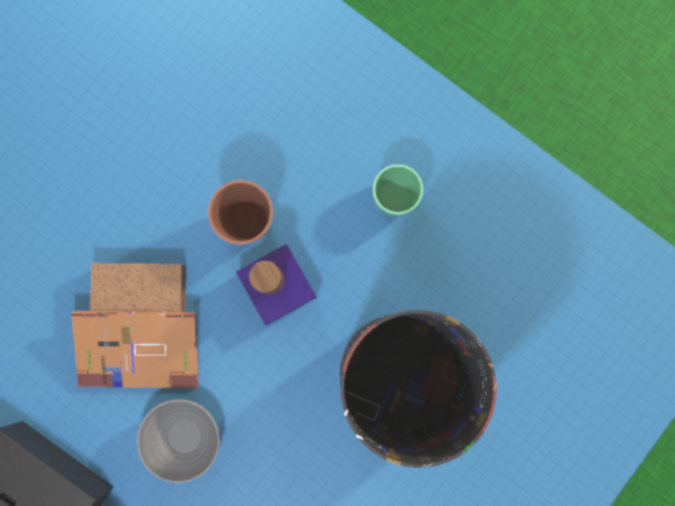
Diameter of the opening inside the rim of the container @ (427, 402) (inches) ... 5
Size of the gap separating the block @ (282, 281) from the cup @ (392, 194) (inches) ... 4
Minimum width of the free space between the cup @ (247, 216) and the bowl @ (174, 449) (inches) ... 7
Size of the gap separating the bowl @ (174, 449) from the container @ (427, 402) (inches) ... 5
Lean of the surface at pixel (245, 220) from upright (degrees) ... 90
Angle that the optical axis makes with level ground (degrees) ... 85
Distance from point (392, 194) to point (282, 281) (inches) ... 6
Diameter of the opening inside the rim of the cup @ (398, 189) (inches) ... 2
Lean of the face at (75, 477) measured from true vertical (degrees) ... 1
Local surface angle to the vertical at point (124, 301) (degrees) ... 90
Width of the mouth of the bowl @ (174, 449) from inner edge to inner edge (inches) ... 3
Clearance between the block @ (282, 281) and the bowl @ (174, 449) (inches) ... 4
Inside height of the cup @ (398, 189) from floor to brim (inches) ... 2
